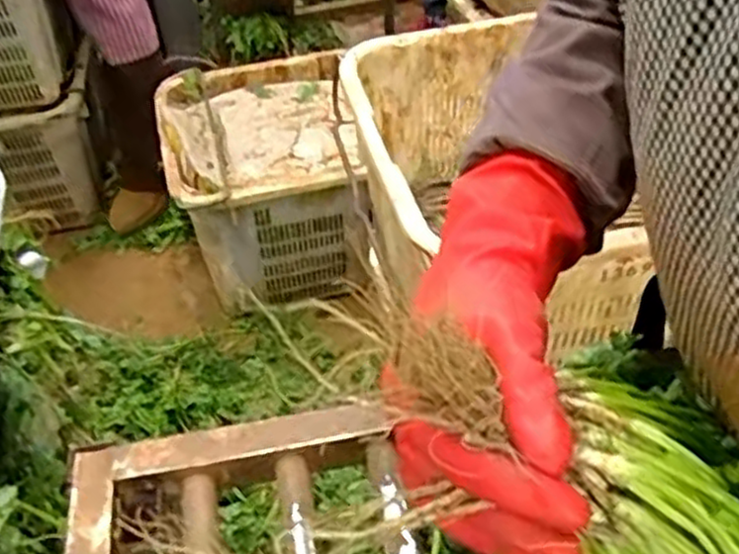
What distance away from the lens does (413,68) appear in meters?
1.115

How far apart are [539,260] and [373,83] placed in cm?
79.0

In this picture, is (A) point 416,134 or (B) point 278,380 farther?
(B) point 278,380

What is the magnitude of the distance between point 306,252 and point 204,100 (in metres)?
0.460

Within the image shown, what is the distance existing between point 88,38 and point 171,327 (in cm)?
79.8

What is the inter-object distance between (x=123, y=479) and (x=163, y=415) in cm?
100.7

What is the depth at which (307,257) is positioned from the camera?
1611 millimetres

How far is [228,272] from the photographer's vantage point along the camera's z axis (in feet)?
5.351

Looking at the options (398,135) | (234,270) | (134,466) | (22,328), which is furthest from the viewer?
(234,270)

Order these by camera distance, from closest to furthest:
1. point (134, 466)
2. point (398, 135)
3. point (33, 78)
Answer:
1. point (134, 466)
2. point (398, 135)
3. point (33, 78)

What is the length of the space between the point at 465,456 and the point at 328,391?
1.298m

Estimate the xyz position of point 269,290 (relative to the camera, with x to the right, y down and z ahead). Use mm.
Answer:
(-217, 29, 1657)

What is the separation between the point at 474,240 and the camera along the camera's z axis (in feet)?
1.133

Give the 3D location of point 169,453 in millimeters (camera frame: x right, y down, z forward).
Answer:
(-126, 111, 483)

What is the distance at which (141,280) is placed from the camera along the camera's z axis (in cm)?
184.1

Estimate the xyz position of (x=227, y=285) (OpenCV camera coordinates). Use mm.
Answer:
(-311, 18, 1669)

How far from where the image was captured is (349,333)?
5.336 feet

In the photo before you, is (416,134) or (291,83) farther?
(291,83)

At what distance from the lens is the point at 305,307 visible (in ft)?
5.574

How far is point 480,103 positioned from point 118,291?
1.018 metres

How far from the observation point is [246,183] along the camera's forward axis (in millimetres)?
1479

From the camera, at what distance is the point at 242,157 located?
1542 mm

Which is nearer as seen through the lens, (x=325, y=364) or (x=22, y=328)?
(x=22, y=328)
